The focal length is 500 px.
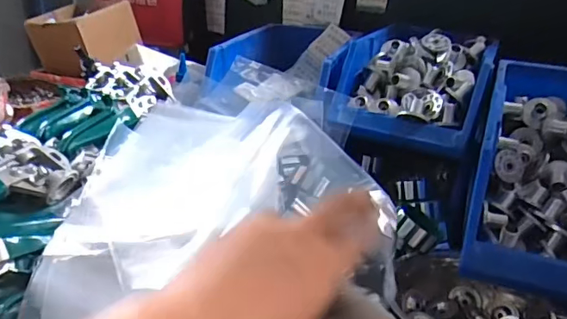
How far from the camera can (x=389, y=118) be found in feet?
2.29

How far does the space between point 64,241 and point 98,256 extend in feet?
0.18

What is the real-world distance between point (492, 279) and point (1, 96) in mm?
725

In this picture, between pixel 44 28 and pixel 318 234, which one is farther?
pixel 44 28

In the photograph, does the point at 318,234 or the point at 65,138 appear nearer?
the point at 318,234

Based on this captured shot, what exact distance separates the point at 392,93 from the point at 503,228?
252 millimetres

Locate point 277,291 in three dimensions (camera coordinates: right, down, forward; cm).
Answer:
(-0.3, 6.4, 24.1)

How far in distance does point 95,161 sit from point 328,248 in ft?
1.42

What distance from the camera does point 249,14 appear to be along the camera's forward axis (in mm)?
1108

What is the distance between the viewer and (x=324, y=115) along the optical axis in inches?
28.19

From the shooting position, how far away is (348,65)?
0.73 metres

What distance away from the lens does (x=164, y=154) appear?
635 millimetres

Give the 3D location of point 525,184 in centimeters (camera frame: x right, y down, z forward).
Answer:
(31.4, 3.3, 65.1)

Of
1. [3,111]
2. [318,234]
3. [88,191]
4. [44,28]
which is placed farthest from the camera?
[44,28]

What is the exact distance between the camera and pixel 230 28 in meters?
1.14

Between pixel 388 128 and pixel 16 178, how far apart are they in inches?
17.95

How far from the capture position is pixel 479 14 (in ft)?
2.98

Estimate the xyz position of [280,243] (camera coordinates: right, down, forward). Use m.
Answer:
(-0.002, 0.044, 0.260)

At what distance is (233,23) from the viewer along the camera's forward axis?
3.701 ft

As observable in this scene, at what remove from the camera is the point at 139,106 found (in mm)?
721

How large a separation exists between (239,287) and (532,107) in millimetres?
588

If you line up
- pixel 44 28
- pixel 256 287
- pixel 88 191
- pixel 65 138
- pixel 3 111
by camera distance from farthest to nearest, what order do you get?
pixel 44 28 > pixel 3 111 > pixel 65 138 > pixel 88 191 > pixel 256 287

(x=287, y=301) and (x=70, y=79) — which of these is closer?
(x=287, y=301)
